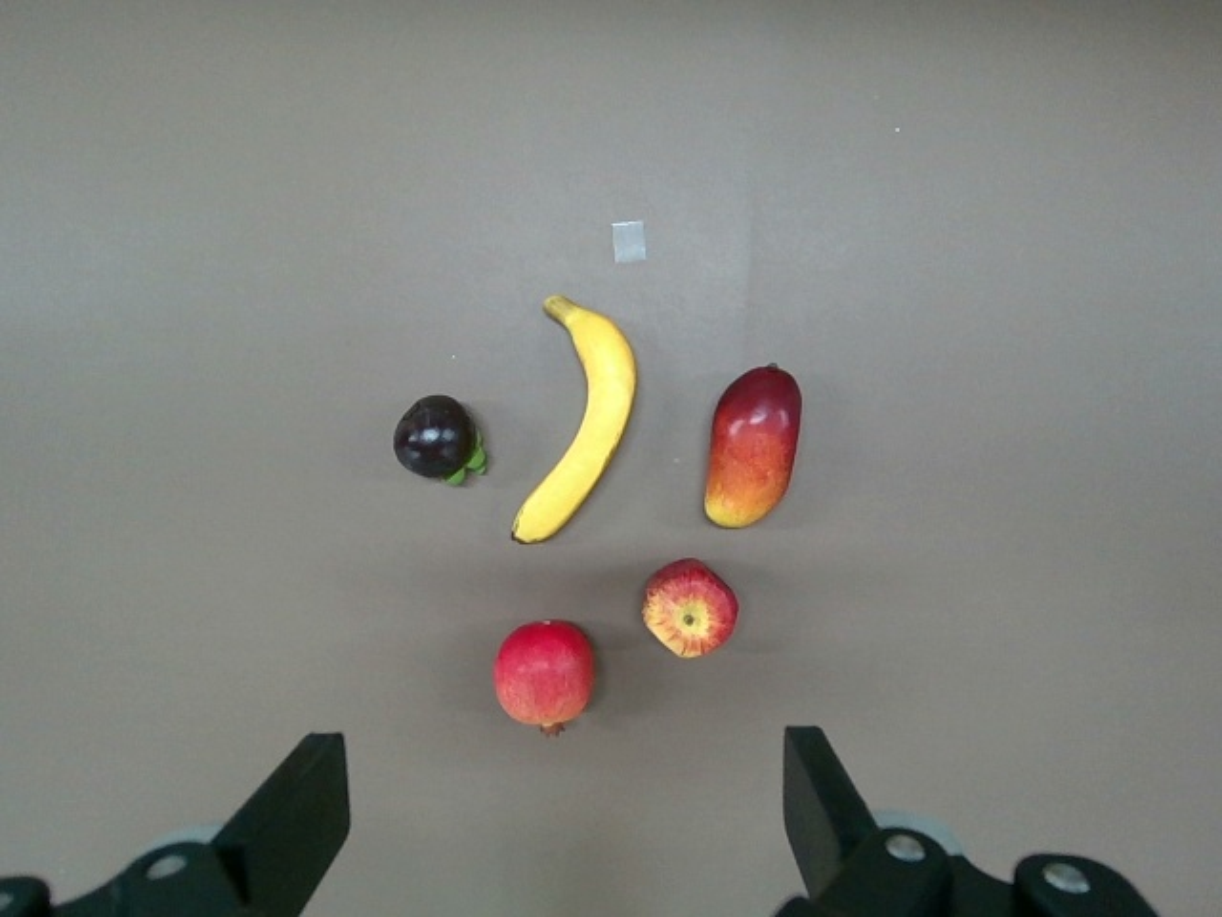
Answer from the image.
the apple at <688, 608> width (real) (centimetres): 7
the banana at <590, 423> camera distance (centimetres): 55
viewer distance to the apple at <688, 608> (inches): 21
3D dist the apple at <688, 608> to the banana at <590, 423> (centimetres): 15
